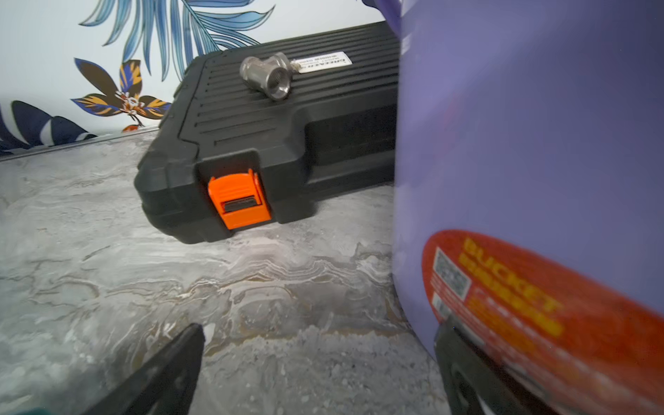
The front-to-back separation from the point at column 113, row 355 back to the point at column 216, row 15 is 16.5 cm.
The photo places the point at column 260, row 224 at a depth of 21.3 cm.
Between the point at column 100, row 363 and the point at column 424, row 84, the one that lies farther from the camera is the point at column 100, row 363.
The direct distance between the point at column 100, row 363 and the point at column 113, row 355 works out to 0.8 cm.
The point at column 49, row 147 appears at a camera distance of 33.8 cm.
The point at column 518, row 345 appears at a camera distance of 6.9 cm.
